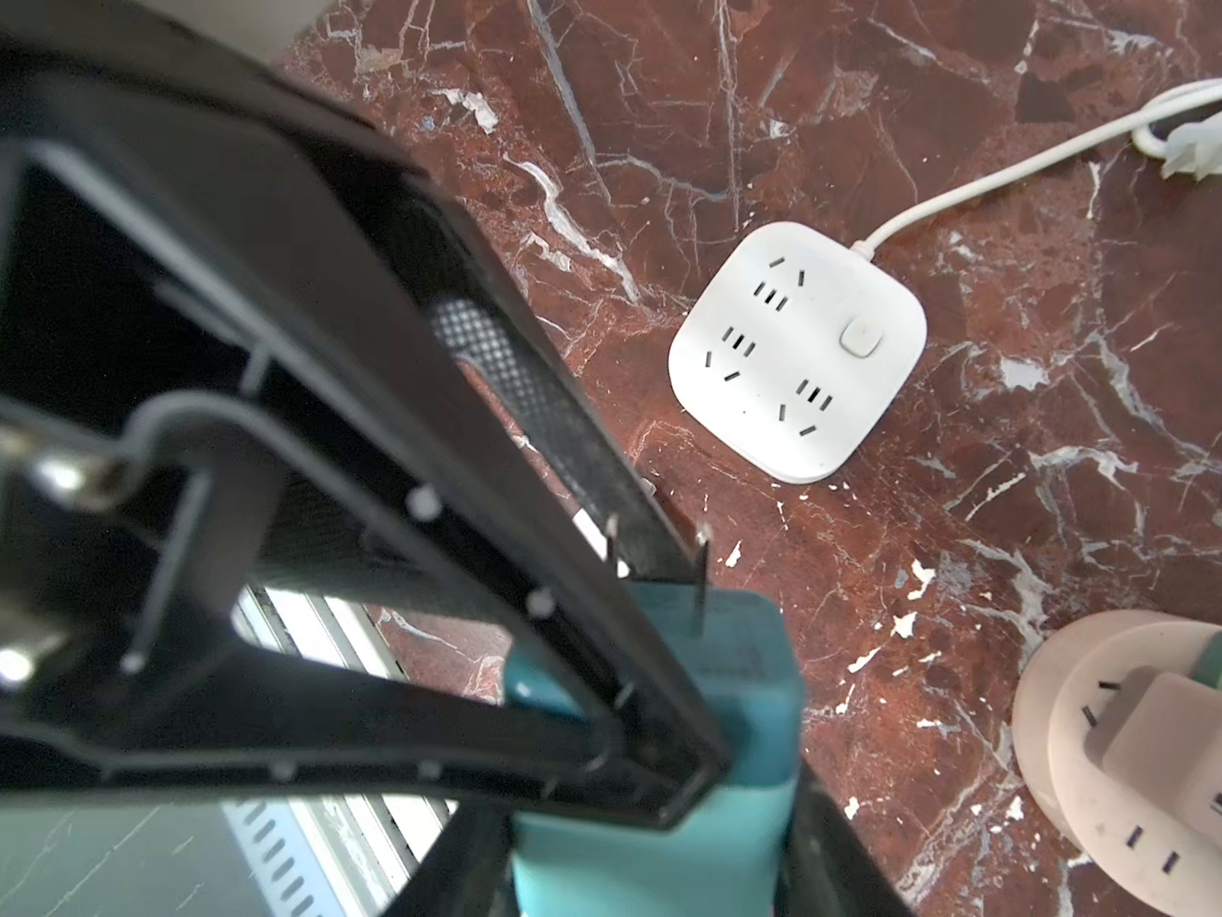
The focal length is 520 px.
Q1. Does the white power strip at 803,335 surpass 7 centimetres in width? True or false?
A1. true

